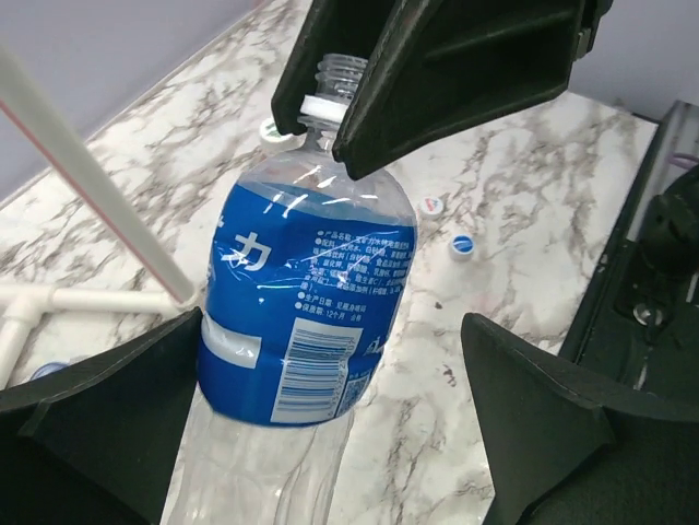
**Question:** If the camera panned left, would the white cap at (462, 246)'s distance from the centre of the view grow?
**Answer:** yes

**Question:** If the blue label at (307, 287) were shoved sideways into the white cap at (462, 246), which side of the blue label at (307, 287) would take the hit, right or left, as the camera sees it?
**Answer:** right

**Question:** Someone ordered these by distance from the lens, farthest first: the blue label at (307, 287), then the white cap at (462, 246). Is that correct or wrong?
**Answer:** wrong

